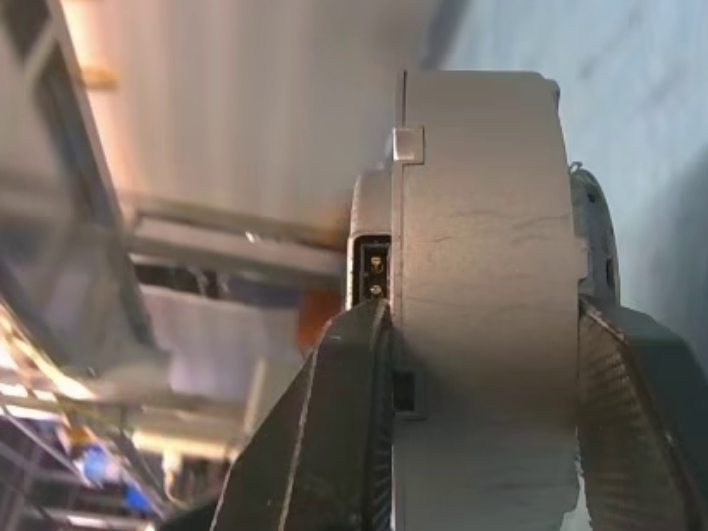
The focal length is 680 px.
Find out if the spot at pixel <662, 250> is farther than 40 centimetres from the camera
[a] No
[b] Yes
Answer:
[a] No
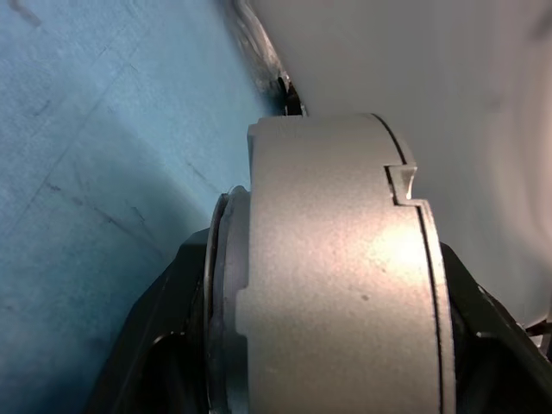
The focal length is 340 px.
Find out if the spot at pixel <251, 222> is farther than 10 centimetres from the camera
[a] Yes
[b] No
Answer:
[b] No
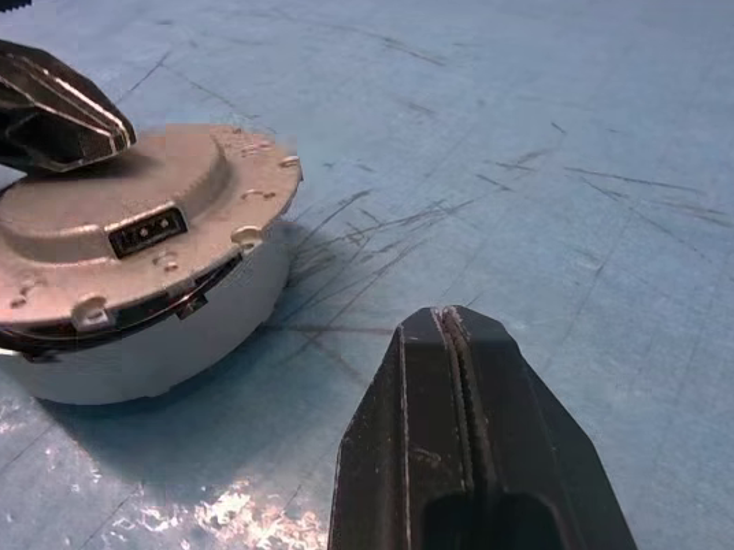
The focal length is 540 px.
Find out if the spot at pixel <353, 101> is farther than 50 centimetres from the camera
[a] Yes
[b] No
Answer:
[b] No
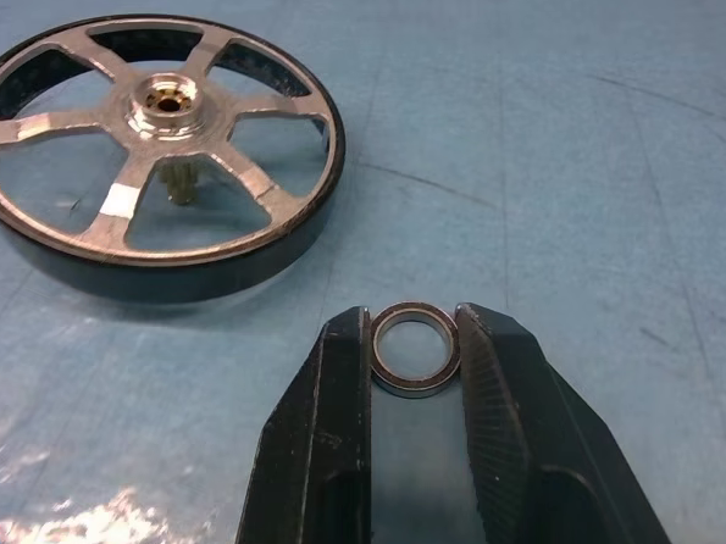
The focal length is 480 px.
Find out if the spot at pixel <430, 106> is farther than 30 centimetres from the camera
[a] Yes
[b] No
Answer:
[b] No
